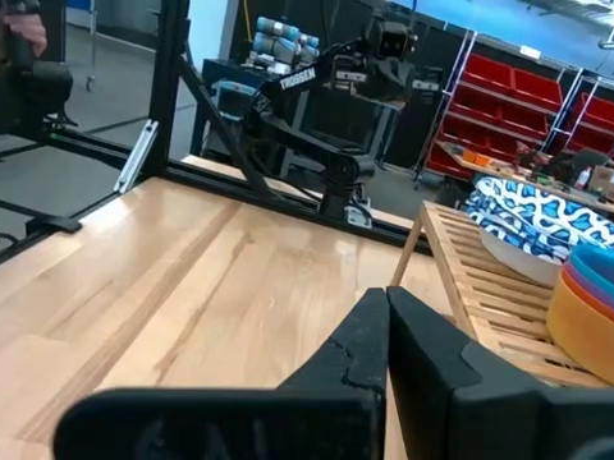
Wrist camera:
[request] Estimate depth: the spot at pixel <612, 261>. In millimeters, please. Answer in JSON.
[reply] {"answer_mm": 329}
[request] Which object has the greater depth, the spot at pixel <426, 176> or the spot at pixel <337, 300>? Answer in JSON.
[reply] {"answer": "spot at pixel <426, 176>"}
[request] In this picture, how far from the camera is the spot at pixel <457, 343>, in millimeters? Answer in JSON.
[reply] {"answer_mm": 71}
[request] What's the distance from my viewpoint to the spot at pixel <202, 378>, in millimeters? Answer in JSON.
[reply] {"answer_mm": 407}
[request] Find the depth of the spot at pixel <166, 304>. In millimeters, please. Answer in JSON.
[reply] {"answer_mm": 495}
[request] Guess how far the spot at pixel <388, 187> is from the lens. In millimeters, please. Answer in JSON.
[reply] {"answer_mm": 4323}
